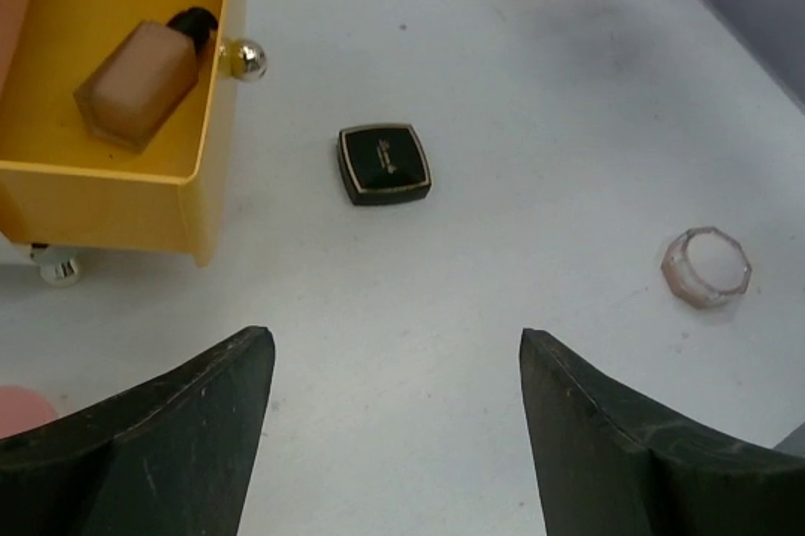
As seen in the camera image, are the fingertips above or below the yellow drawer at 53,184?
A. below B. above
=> A
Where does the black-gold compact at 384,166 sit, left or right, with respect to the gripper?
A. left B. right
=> A
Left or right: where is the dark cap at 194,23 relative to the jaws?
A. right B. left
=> B
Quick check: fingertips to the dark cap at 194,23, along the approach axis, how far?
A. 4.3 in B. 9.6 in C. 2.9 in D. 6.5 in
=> B
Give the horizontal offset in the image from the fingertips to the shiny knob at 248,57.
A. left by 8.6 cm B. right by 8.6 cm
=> A
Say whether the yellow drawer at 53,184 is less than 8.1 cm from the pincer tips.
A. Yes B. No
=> B
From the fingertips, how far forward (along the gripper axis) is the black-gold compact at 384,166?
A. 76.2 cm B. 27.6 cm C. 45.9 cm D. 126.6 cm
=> B
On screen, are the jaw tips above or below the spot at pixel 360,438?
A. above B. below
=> A
